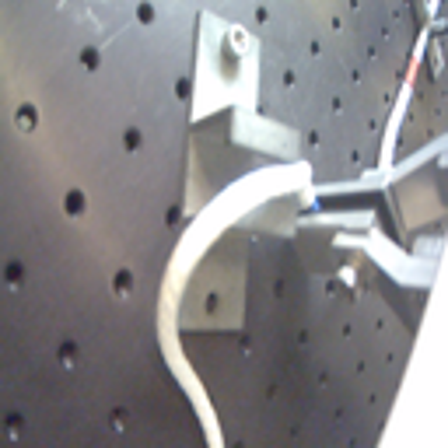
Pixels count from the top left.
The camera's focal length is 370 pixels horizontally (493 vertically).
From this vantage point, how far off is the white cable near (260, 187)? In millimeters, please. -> The z-distance from the camera to the white cable near (260, 187) is 102mm.
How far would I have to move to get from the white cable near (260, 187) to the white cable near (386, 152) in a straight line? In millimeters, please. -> The vector from the white cable near (260, 187) to the white cable near (386, 152) has a length of 126mm.
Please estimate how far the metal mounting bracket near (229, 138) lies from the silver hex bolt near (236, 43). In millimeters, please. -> The metal mounting bracket near (229, 138) and the silver hex bolt near (236, 43) are 45mm apart.
